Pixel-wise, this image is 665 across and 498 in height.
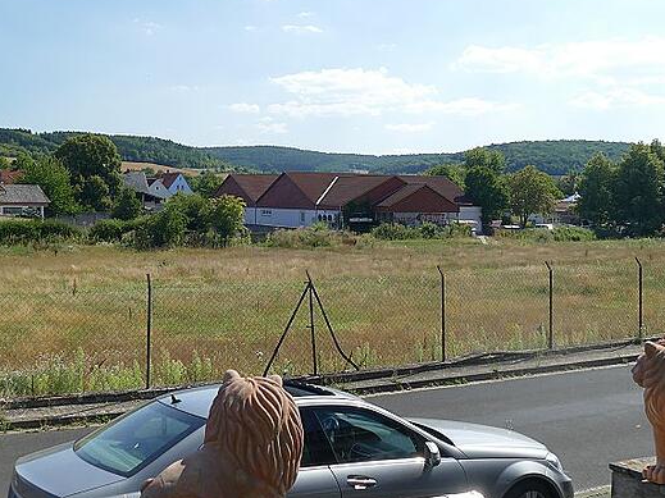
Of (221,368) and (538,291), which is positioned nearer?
(221,368)

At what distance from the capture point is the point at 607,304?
85.4 ft

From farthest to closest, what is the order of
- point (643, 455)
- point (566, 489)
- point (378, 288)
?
1. point (378, 288)
2. point (643, 455)
3. point (566, 489)

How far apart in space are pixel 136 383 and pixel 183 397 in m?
6.86

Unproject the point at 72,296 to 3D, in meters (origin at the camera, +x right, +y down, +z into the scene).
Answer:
(-7.18, 1.31, 24.40)

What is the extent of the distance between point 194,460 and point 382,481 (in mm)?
3479

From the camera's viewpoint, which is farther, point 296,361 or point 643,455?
point 296,361

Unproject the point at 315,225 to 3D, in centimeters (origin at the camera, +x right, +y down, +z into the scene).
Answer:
(-136, -187, 7294)

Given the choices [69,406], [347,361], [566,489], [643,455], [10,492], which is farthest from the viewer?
[347,361]

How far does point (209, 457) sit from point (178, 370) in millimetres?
10850

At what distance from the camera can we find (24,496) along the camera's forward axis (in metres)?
5.73

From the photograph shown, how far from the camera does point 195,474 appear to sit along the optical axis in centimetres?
327

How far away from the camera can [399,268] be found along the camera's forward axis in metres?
37.4

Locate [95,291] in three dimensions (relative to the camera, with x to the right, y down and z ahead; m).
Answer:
(-6.91, 1.23, 25.84)

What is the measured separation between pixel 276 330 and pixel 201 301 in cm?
491

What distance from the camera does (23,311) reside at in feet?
71.1

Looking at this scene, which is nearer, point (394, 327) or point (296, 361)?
point (296, 361)

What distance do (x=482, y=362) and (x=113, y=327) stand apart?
27.4 feet

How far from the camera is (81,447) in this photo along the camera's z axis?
6.51 m

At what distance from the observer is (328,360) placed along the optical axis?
16.0 metres

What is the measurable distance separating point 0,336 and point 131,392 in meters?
7.06

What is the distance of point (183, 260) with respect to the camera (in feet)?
137

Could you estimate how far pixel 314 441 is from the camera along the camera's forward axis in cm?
658
